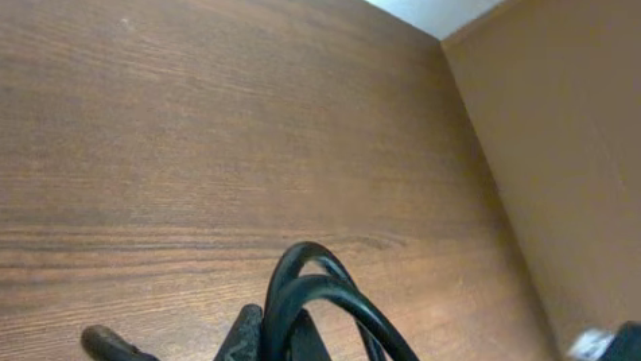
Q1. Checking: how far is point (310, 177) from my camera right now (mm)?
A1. approximately 477 mm

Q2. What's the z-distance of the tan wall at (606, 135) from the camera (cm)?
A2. approximately 76.4 cm

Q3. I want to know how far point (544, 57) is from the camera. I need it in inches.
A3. approximately 32.7 in

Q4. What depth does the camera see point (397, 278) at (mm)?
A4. approximately 526 mm

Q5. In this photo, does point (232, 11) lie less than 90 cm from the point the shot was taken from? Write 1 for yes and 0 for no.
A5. 1

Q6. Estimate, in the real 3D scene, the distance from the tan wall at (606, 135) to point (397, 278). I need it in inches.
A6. approximately 19.3 in

